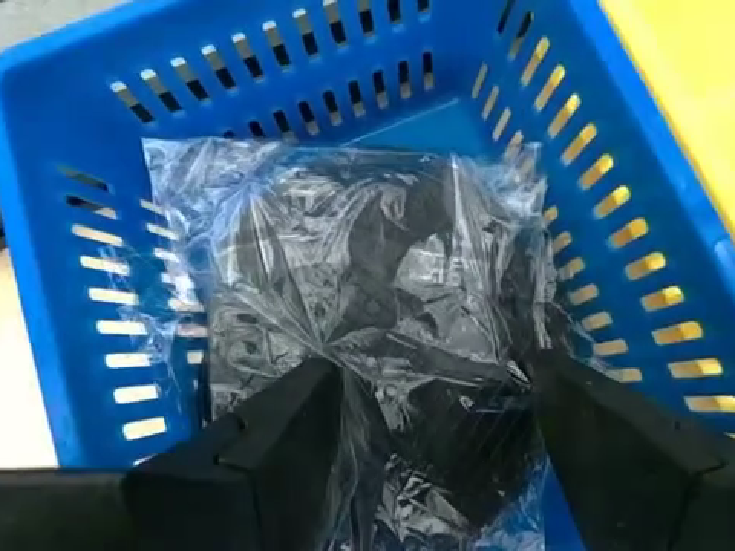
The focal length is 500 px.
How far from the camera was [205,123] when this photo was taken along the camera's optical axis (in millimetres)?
136

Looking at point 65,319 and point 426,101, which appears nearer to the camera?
point 65,319

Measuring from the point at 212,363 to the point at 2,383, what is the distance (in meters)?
0.085

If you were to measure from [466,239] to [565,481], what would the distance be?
0.051 metres

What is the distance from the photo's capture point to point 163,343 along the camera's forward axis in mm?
112

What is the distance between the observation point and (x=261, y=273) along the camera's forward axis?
0.109 metres

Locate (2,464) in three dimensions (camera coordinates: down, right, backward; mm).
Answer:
(54, -104, -145)

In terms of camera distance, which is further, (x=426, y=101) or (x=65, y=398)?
(x=426, y=101)

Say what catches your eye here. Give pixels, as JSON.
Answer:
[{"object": "blue tray", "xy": [630, 247]}]

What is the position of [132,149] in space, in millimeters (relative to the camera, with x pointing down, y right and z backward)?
(-32, -60, -130)

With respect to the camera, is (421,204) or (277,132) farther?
(277,132)

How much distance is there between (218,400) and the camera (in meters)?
0.106

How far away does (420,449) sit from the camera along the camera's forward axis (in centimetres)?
10.1

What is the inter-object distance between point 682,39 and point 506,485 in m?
0.137

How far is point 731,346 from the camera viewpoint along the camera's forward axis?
0.087m

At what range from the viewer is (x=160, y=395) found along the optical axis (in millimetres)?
108

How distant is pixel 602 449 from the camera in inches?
2.98

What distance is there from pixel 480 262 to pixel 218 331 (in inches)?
2.30
